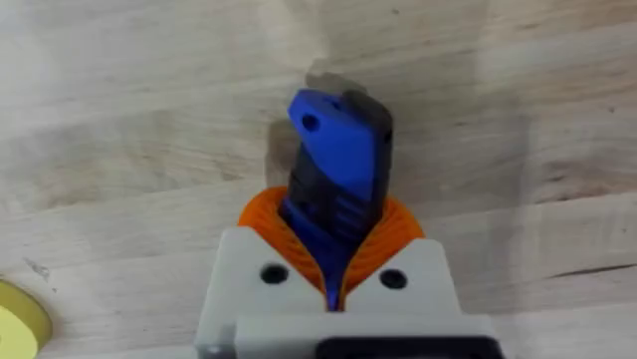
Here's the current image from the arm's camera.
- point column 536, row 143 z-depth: 0.192 meters
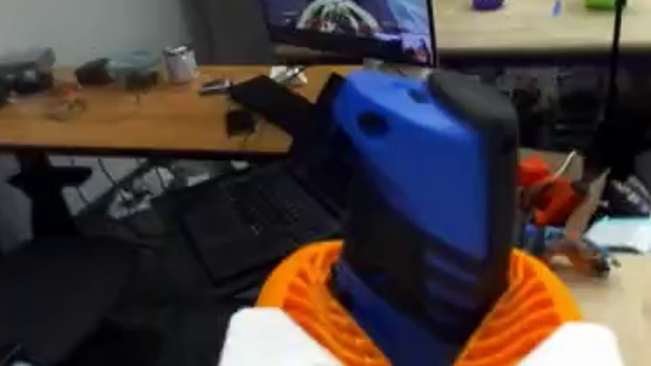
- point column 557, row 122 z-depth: 2.811 meters
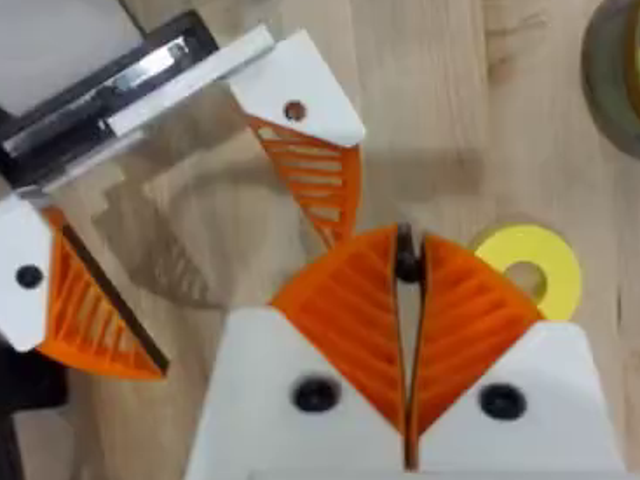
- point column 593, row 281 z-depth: 0.466 meters
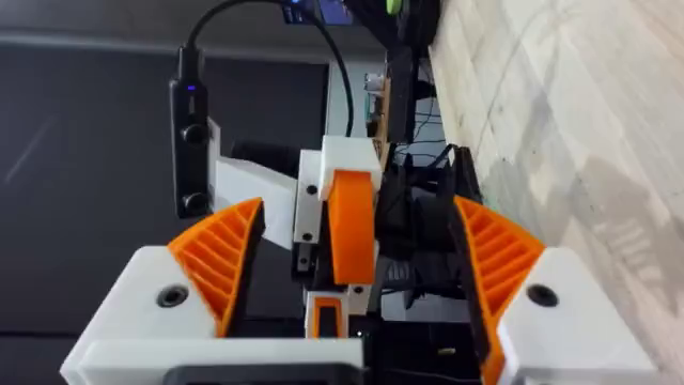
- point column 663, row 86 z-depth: 0.205 meters
